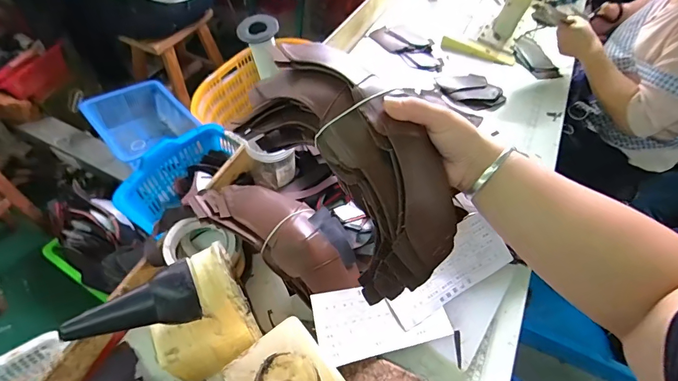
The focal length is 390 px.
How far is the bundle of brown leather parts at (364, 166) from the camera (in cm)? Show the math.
Endpoints: (280, 45), (447, 257)
Real size ≈ 25.8 cm
Size in the image = √((447 - 280)² + (257 - 45)²) = 270 px
Depth = focal length × real size / size in the image = 390 × 25.8 / 270 = 37.3 cm
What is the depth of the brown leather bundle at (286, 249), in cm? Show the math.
Endpoints: (183, 200), (357, 285)
Real size ≈ 29.2 cm
Size in the image = √((357 - 183)² + (285 - 200)²) = 194 px
Depth = focal length × real size / size in the image = 390 × 29.2 / 194 = 58.7 cm
